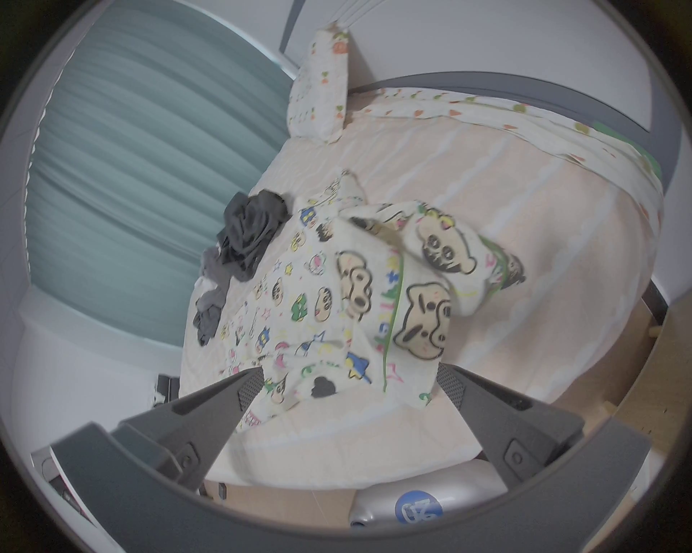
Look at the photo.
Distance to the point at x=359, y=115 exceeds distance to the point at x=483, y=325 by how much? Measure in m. 0.325
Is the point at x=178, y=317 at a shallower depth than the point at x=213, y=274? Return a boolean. False
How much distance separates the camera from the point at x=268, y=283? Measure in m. 0.383
